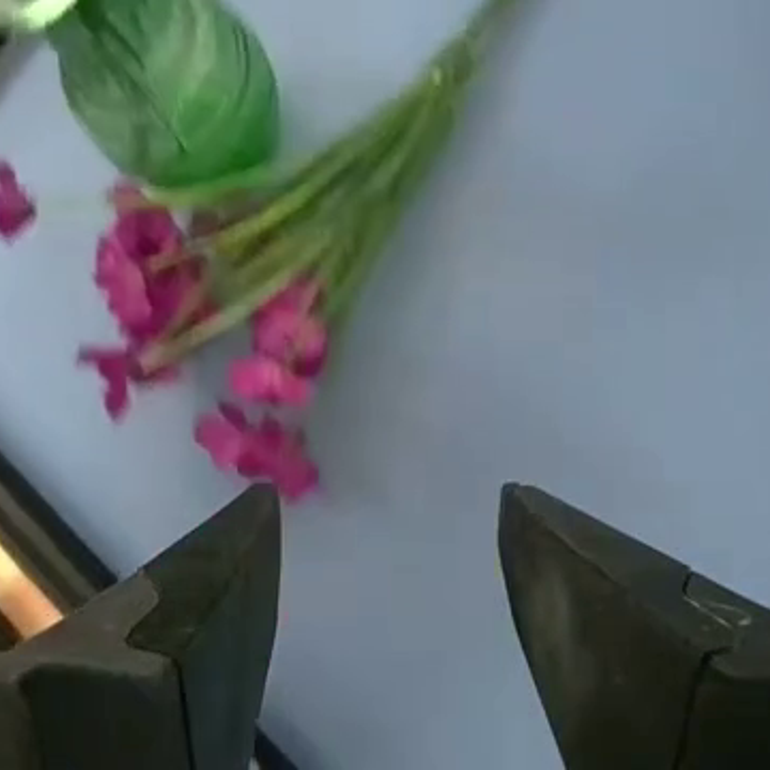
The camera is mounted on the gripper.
With 80 millimeters more along my pointing direction, would I still be short of the purple sprig at <279, 379>? Return a boolean. true
Work out how far left or right the purple sprig at <279, 379> is from the claw. Use millimeters. Just the number. Use signs: + is right. -30
